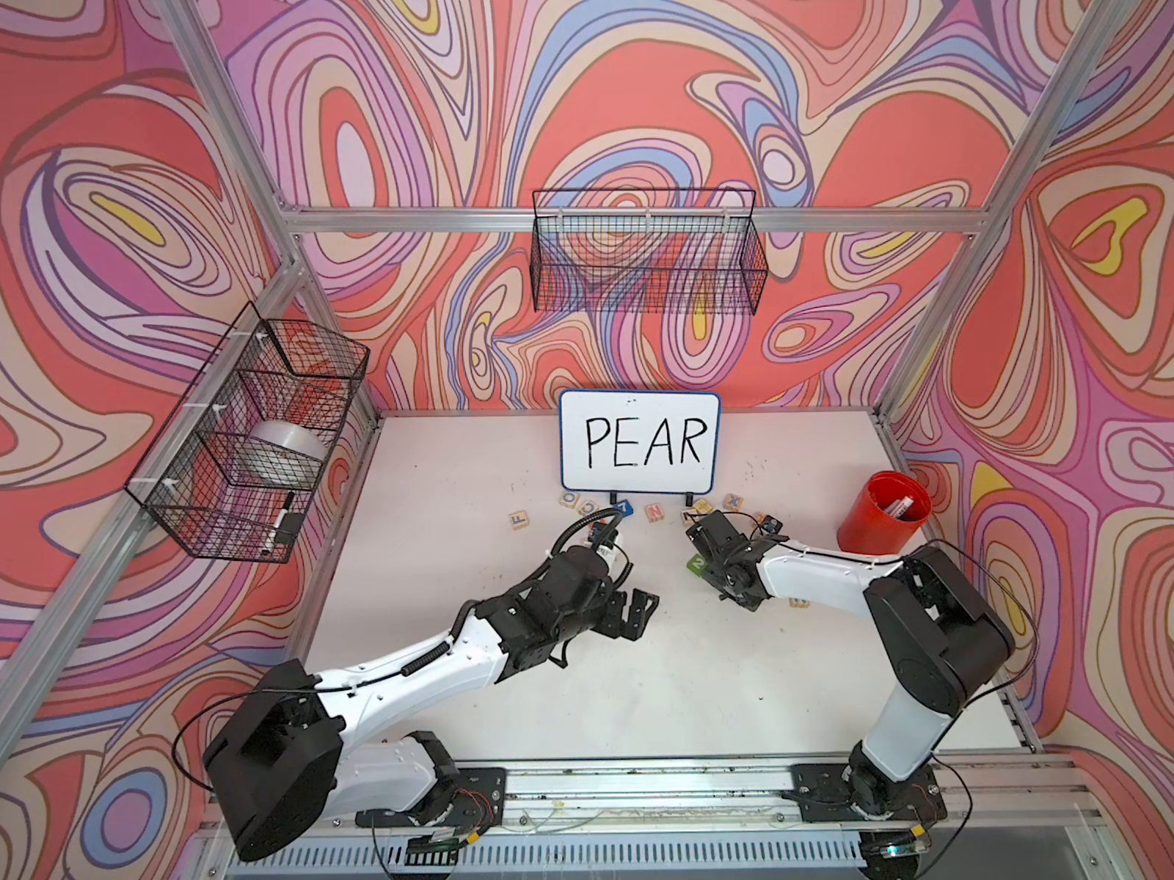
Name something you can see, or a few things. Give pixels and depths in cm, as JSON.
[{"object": "whiteboard with PEAR text", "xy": [628, 441], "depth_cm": 102.4}]
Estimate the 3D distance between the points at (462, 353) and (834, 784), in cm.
100.6
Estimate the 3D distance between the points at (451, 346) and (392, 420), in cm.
25.0
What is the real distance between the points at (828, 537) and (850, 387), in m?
0.411
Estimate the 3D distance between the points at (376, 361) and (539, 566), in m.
0.738
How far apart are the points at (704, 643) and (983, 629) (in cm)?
45.9
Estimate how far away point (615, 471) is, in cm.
104.3
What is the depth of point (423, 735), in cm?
67.0
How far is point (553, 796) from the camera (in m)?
0.758
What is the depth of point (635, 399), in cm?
99.0
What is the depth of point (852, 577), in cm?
54.9
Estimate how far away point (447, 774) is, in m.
0.642
